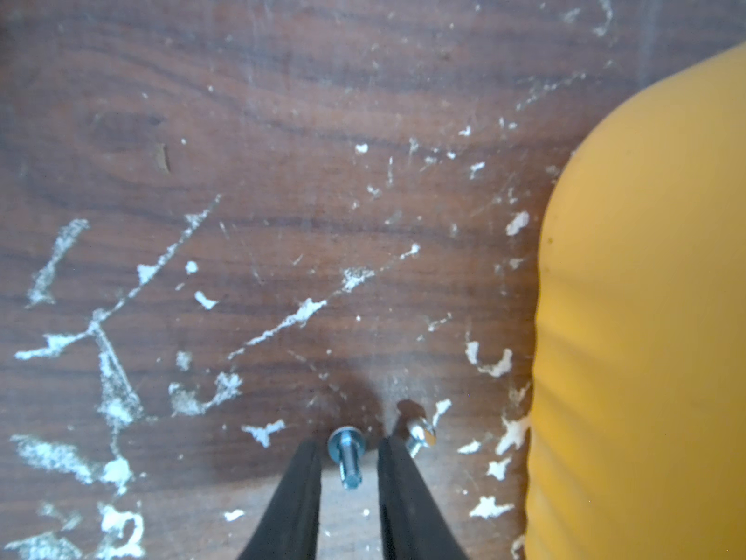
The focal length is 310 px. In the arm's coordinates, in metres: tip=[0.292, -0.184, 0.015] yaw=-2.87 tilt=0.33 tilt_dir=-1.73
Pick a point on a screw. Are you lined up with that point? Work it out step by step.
Screw: pixel (346, 444)
Spot straight below the gripper: (345, 454)
Offset right in the image ≈ 0.001 m
Offset up in the image ≈ 0.002 m
Image right, in the arm's axes = (cos(yaw), sin(yaw)) = (cos(-2.87), sin(-2.87)) = (-0.963, -0.268)
Image up, in the arm's axes = (-sin(yaw), cos(yaw)) = (0.268, -0.963)
Move = offset right × image right + offset up × image up = 0.001 × (-0.963, -0.268) + 0.002 × (0.268, -0.963) = (0.000, -0.002) m
Target = tip + move = (0.292, -0.184) + (0.000, -0.002) = (0.292, -0.186) m
Distance to move = √(0.000² + (-0.002)²) = 0.002 m
Lined up (within 0.02 m)? 0.002 < 0.02, so yes
